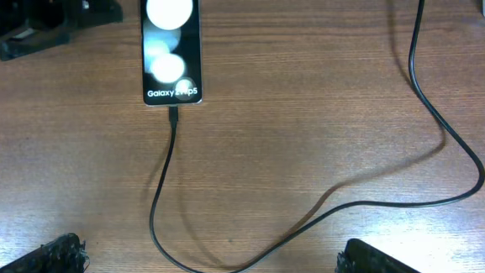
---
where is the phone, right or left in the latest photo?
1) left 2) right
1) left
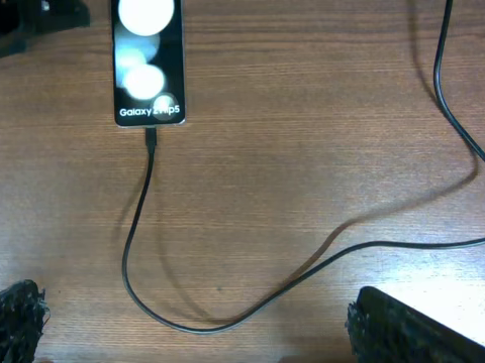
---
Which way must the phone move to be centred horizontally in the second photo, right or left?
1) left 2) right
2) right
